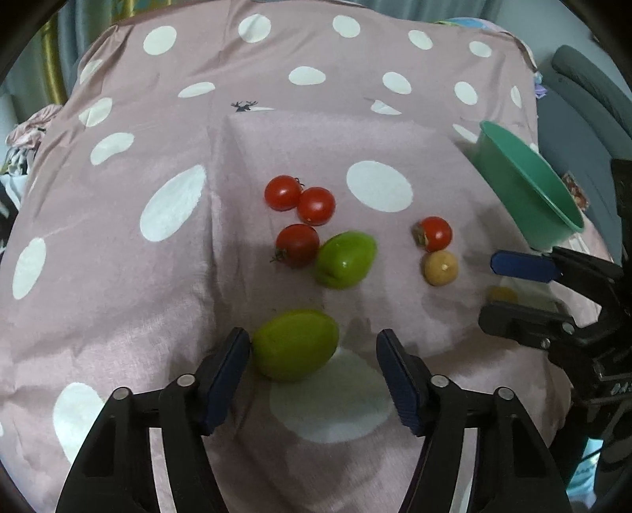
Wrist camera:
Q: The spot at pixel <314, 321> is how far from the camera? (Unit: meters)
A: Roughly 0.119m.
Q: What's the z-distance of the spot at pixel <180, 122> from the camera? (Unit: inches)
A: Depth: 9.4in.
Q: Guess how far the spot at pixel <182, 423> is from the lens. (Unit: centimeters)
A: Roughly 5.3cm.
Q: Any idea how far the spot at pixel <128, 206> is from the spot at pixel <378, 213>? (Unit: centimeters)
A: Approximately 22.2cm.
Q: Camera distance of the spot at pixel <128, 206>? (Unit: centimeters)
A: Maybe 16.3cm.
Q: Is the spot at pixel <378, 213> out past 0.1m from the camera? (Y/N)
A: Y
